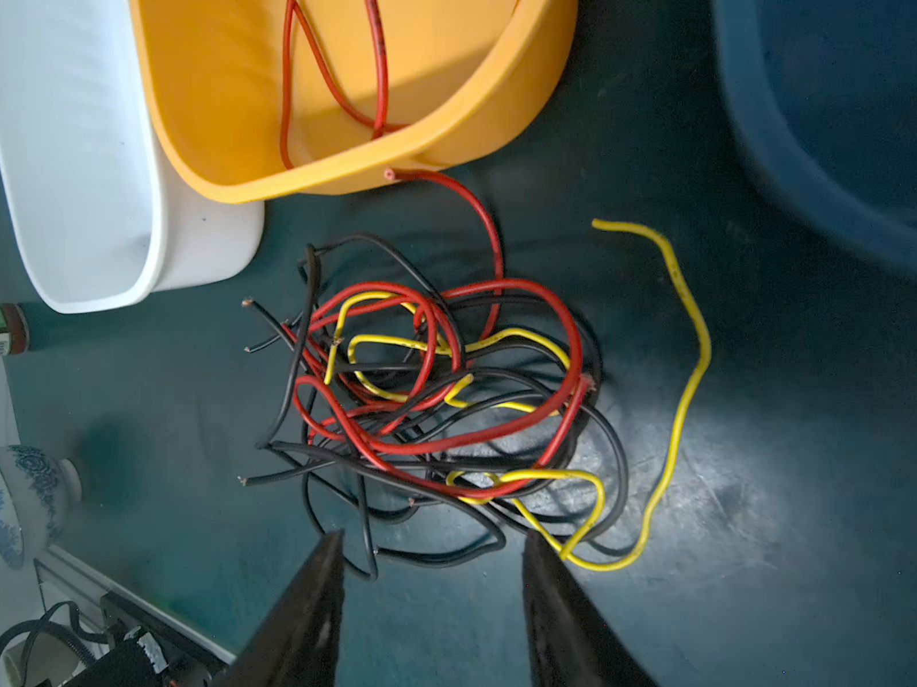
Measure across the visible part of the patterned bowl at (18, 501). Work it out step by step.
True size ≈ 9.8 cm
Edge pixels: (13, 445), (47, 546)
Size in the image = √((47 - 13)² + (546 - 445)²) = 107 px
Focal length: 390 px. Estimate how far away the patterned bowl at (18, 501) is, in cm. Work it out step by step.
Distance from the camera = focal length × true size / size in the image = 390 × 9.8 / 107 = 35.7 cm
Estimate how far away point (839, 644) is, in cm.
12.6
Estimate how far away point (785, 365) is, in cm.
12.2
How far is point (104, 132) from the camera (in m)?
0.27
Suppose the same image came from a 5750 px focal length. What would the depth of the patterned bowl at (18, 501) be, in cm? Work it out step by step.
Distance from the camera = focal length × true size / size in the image = 5750 × 9.8 / 107 = 526.6 cm
